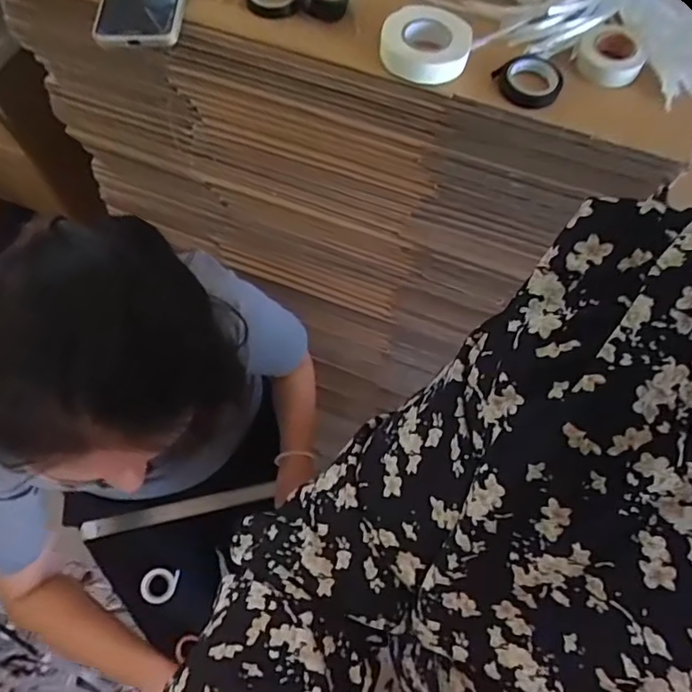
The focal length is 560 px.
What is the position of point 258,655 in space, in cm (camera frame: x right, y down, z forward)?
(-4.2, 14.9, 27.2)

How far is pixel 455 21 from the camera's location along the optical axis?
0.498 metres

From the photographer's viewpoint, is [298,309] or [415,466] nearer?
[415,466]

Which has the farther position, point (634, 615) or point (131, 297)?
point (131, 297)

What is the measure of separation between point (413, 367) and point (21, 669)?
78.8 cm

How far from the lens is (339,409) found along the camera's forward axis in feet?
4.114

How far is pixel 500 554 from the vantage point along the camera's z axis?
246mm

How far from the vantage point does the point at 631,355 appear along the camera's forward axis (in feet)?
0.670

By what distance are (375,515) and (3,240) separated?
1608 millimetres

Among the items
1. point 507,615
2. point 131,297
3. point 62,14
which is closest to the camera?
point 507,615

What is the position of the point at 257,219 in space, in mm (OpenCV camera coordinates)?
(-117, -167, 742)

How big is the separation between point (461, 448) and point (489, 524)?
3.6 centimetres

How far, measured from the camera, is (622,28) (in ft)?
1.573

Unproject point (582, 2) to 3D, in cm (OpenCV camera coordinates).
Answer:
(20.4, -29.7, 48.6)

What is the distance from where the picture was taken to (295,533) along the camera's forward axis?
320 mm

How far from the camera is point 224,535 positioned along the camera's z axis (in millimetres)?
936

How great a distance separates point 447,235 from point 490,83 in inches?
6.99

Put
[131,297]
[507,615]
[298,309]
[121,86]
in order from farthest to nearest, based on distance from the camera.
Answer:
[298,309] > [121,86] > [131,297] > [507,615]

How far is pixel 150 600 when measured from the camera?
846 mm

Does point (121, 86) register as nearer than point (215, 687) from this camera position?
No

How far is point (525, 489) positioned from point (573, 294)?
80 millimetres

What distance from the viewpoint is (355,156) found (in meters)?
0.585

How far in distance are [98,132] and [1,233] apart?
1037 millimetres
